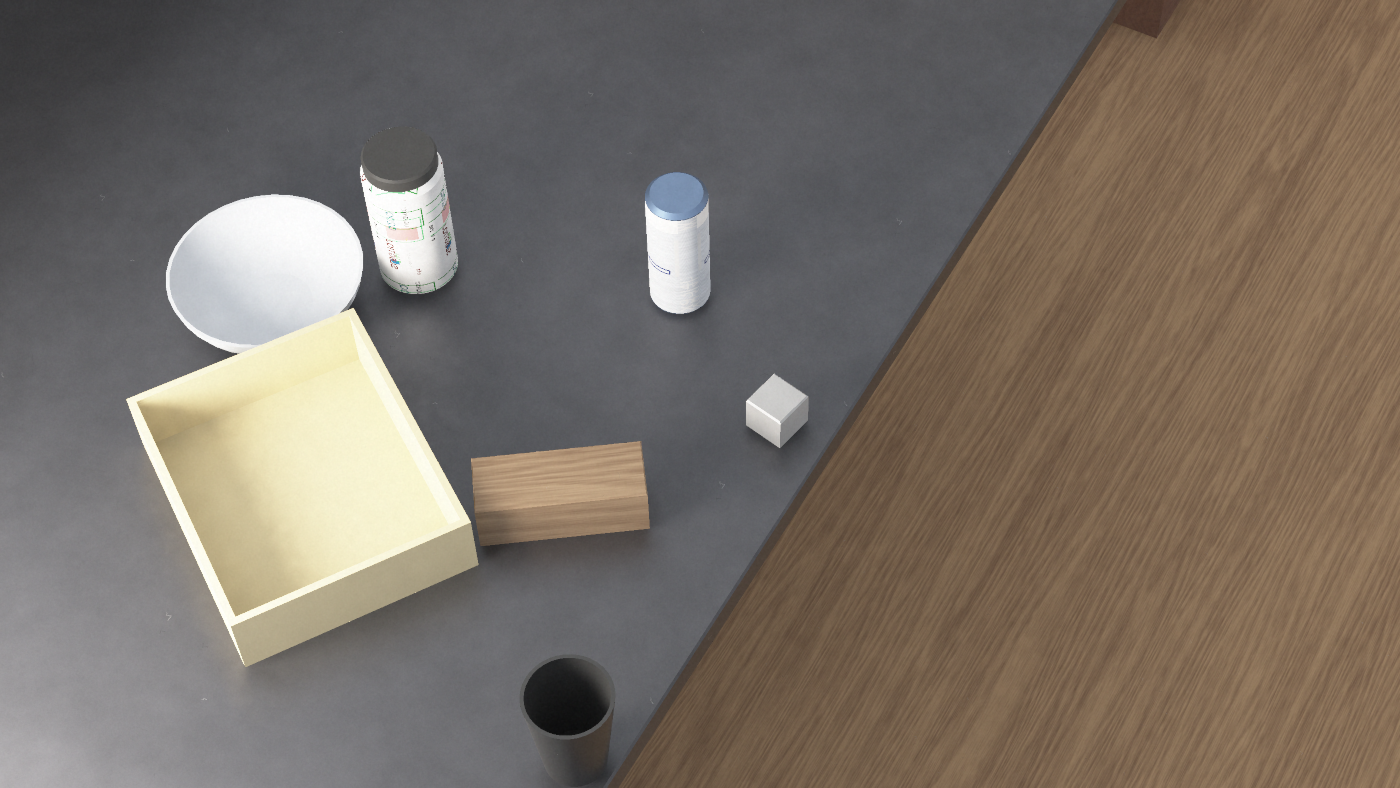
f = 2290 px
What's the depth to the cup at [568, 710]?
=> 1.74m
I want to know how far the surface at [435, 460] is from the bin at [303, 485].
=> 0.13m
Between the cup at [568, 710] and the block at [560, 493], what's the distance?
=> 0.19m
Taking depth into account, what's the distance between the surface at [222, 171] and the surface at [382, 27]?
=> 0.23m
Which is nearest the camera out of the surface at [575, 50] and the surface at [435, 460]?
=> the surface at [435, 460]
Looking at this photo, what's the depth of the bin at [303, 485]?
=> 1.90m
